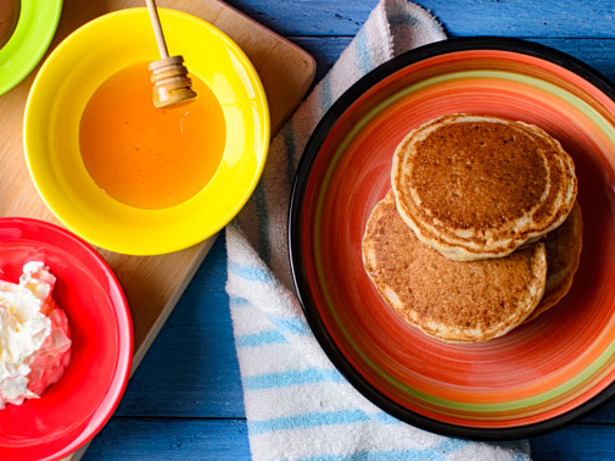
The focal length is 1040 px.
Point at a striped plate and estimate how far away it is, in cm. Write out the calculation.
Location: (543, 345)
Edge pixels: (372, 76), (604, 401)
Apparent size = sqrt((604 - 372)^2 + (401 - 76)^2) = 399 px
Actual size: about 20.4 cm
Depth = focal length * actual size / apparent size = 1040 * 20.4 / 399 = 53.2 cm
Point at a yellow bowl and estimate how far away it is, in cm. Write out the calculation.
Location: (83, 85)
Edge pixels: (31, 172), (262, 85)
Apparent size = sqrt((262 - 31)^2 + (172 - 85)^2) = 247 px
Actual size: about 12.8 cm
Depth = focal length * actual size / apparent size = 1040 * 12.8 / 247 = 53.9 cm
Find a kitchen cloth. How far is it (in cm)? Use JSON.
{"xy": [316, 409], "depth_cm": 55.8}
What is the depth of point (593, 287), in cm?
53.3
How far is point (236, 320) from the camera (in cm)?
56.5
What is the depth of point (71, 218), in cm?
52.6
